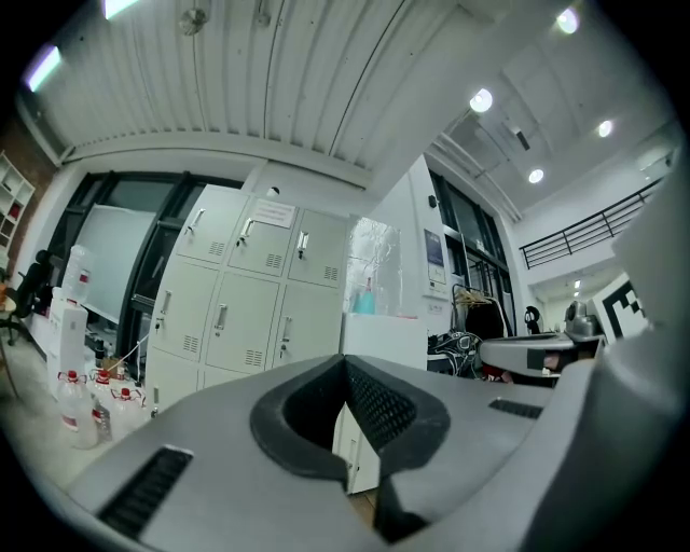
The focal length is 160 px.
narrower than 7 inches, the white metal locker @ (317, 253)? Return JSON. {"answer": false}
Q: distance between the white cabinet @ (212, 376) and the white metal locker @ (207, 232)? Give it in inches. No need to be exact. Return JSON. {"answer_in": 26}
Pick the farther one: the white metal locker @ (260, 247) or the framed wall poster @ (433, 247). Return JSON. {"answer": "framed wall poster"}
